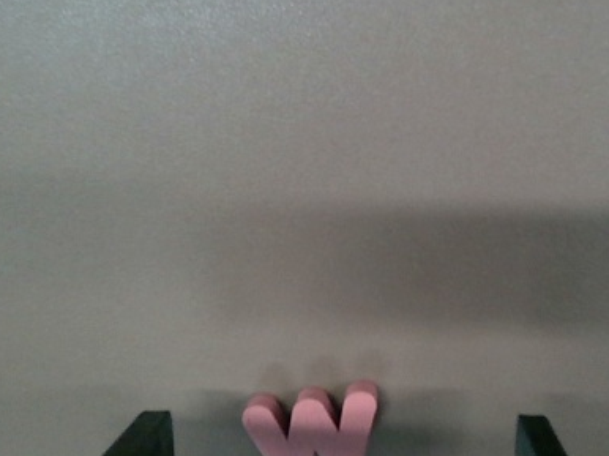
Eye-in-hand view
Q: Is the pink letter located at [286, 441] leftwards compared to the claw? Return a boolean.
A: True
